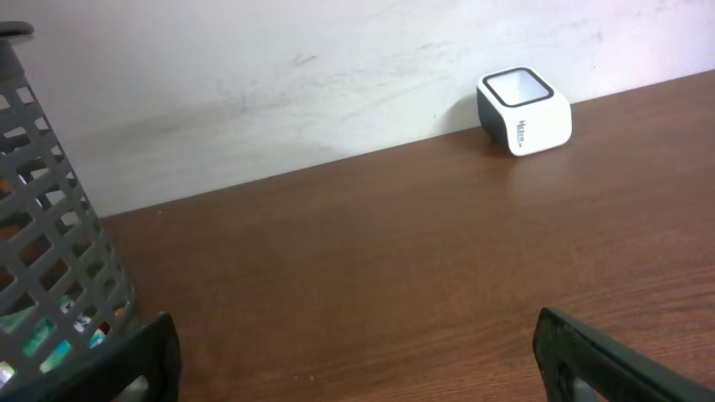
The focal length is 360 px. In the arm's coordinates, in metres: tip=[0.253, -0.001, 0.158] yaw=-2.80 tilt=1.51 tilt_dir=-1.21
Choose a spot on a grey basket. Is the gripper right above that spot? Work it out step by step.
Grey basket: pixel (65, 286)
Spot straight below the gripper: below the image
Error right in the image ≈ -0.237 m
Error up in the image ≈ 0.133 m
Image right, in the arm's axes = (cos(yaw), sin(yaw)) = (cos(-2.80), sin(-2.80)) = (-0.942, -0.335)
Image up, in the arm's axes = (-sin(yaw), cos(yaw)) = (0.335, -0.942)
Move = error right × image right + error up × image up = -0.237 × (-0.942, -0.335) + 0.133 × (0.335, -0.942) = (0.268, -0.046) m
New position = tip + move = (0.253, -0.001) + (0.268, -0.046) = (0.521, -0.047) m
Length of the move = √(0.268² + (-0.046)²) = 0.272 m
Lined up (within 0.02 m)? 0.272 ≥ 0.02, so no
